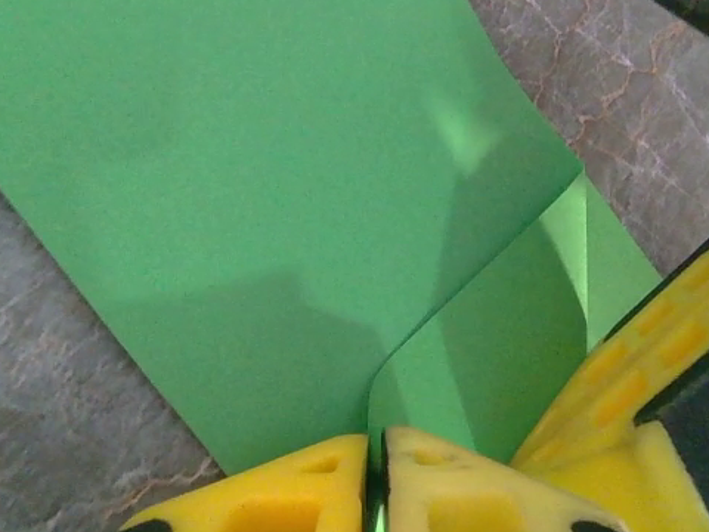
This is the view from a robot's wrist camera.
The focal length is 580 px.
the spot at pixel <350, 231> depth value (inches) = 4.1
viewer distance to the spot at pixel <705, 11> (inches) = 3.7
the spot at pixel <191, 95> distance to camera (inches) = 3.8
